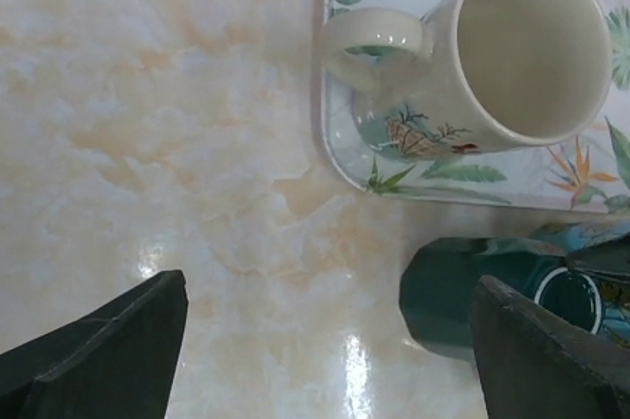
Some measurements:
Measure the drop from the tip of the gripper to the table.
208 millimeters

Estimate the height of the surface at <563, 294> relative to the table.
111 millimeters

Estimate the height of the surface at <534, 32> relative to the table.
114 millimeters

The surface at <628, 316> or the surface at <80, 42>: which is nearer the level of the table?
The surface at <80, 42>

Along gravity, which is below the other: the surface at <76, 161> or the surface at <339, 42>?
The surface at <76, 161>

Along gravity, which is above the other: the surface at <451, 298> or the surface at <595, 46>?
The surface at <595, 46>

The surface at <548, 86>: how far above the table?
115 millimeters

